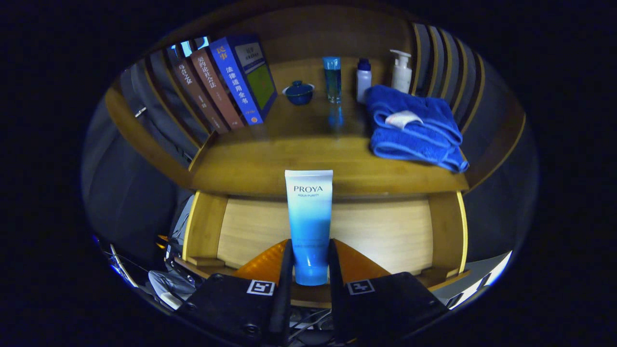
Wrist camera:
**Seen from the camera, does the blue towel at x=388, y=101 have to move closer or farther to get over to the blue tube at x=309, y=183?**
closer

**Is the blue tube at x=309, y=183 too wide for gripper fingers that max out at 0.02 m? Return a boolean.**
true

**Suppose the blue towel at x=388, y=101 doesn't move. Would the round blue cap at x=311, y=275 have to travel farther from the camera or closer to the camera to reach it?**
farther

**Does the blue towel at x=388, y=101 need to move down or up in the image so that it reaches the round blue cap at x=311, y=275?**
down

**If the blue towel at x=388, y=101 is your reference, is the blue tube at x=309, y=183 up or down in this image?**
down

